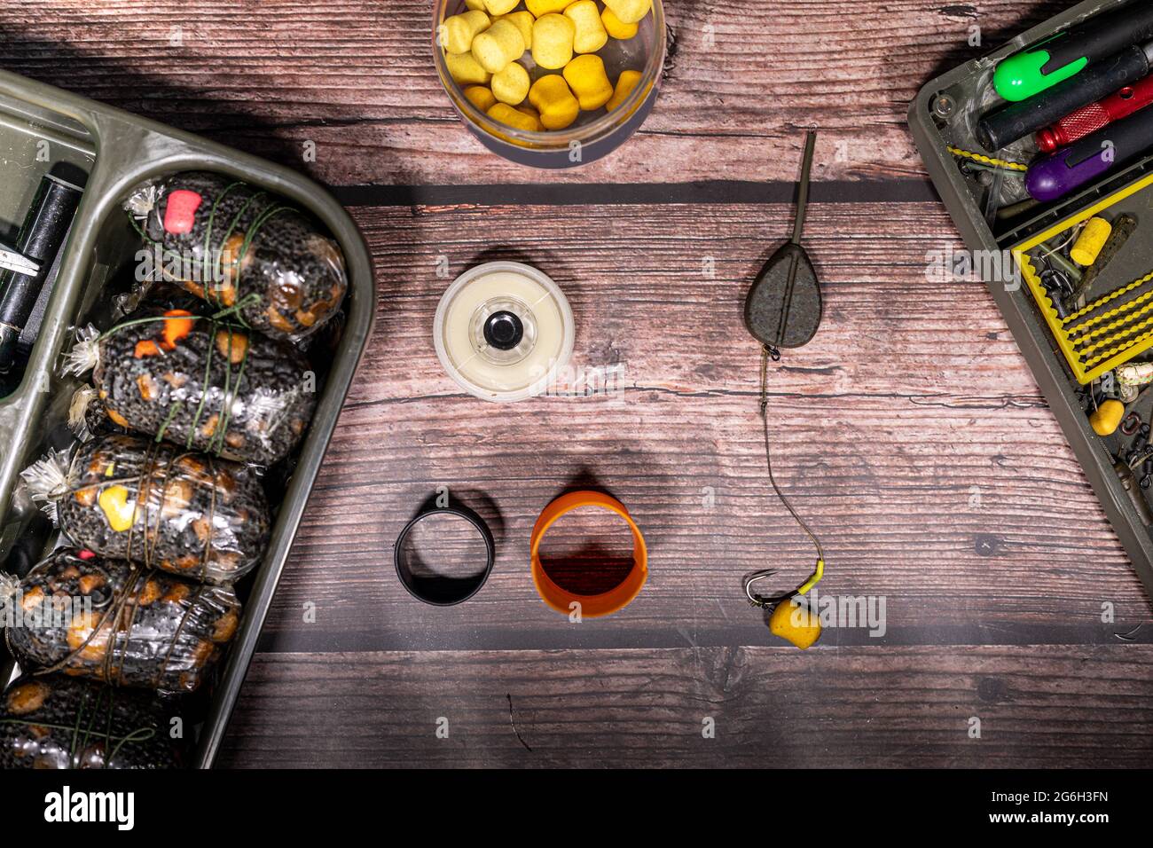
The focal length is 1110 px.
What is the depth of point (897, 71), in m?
0.433
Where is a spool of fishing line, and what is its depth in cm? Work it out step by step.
Position in the image: (504, 331)
Opposite edges: (444, 294), (563, 367)
Size in pixels = sqrt((563 - 444)^2 + (367 - 294)^2) = 140 px
Real size ≈ 5.4 cm
Distance = focal length * real size / size in pixels = 1110 * 5.4 / 140 = 42.8 cm
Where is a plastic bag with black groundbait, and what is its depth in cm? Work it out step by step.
Position in the image: (199, 383)
Opposite edges: (72, 351), (311, 413)
Size in pixels = sqrt((311 - 72)^2 + (413 - 351)^2) = 247 px
Real size ≈ 8.5 cm
Distance = focal length * real size / size in pixels = 1110 * 8.5 / 247 = 38.2 cm
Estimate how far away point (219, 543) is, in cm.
38.0
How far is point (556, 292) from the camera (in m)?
0.426
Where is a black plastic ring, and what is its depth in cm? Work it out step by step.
Position in the image: (444, 584)
Opposite edges: (418, 599), (479, 516)
Size in pixels = sqrt((479 - 418)^2 + (599 - 516)^2) = 103 px
Real size ≈ 4.0 cm
Distance = focal length * real size / size in pixels = 1110 * 4.0 / 103 = 43.1 cm
